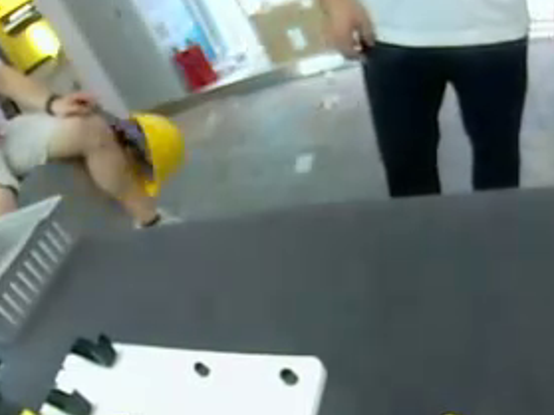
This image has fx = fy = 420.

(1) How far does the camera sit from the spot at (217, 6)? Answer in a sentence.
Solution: The picture puts the spot at (217, 6) at a depth of 10.4 feet.
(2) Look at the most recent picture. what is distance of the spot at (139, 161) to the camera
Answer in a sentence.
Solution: In camera coordinates, the spot at (139, 161) has a depth of 4.2 feet.
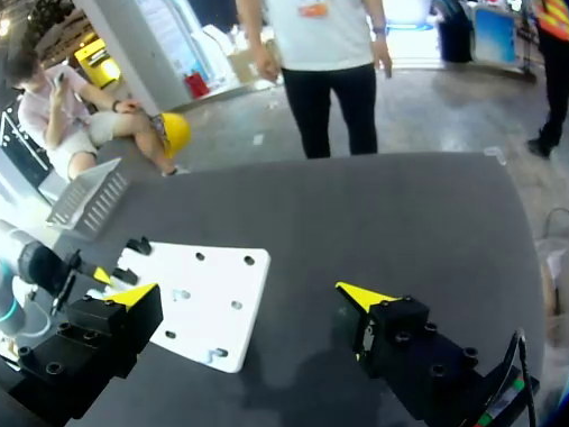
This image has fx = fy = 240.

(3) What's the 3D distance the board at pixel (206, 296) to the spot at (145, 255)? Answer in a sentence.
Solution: The straight-line distance between the board at pixel (206, 296) and the spot at (145, 255) is 0.5 feet.
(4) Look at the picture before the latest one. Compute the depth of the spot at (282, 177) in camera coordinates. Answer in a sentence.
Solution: The distance between the lens and the spot at (282, 177) is 6.5 feet.
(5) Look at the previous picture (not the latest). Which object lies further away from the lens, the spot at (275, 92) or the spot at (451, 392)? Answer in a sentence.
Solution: Looking at the spot at (275, 92) and the spot at (451, 392), the one further back is the spot at (275, 92).
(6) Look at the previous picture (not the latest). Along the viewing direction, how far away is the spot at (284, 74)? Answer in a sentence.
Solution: The spot at (284, 74) sits 10.1 feet from the camera.
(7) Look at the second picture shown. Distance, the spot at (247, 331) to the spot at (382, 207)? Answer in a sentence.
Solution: From the spot at (247, 331) to the spot at (382, 207) it is 0.7 feet.
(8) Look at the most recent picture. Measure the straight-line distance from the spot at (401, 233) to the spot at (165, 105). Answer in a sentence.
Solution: The distance from the spot at (401, 233) to the spot at (165, 105) is 11.0 feet.
